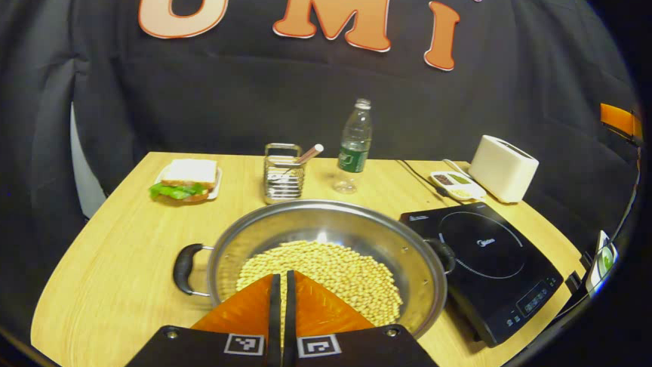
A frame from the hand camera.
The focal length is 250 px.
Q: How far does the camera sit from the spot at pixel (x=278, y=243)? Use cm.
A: It's about 34.4 cm away.
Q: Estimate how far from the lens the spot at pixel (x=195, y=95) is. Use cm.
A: That's 59.6 cm.
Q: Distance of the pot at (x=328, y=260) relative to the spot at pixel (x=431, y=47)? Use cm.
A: approx 83.8 cm
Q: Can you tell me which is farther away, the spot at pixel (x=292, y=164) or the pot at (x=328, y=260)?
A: The spot at pixel (x=292, y=164) lies farther out.
